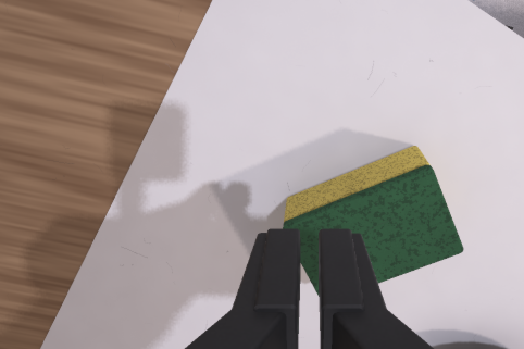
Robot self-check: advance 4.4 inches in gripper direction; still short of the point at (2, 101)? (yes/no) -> Yes.
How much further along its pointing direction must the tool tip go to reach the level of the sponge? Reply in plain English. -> 4.3 inches forward.
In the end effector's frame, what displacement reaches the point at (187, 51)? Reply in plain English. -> 2.6 inches to the left, 1.3 inches up and 5.8 inches forward, relative to the hand.
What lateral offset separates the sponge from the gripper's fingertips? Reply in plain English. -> Just about 1.5 inches to the right.
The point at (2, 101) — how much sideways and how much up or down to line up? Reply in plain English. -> Move 6.9 inches to the left and 0.2 inches up to align with the point at (2, 101).
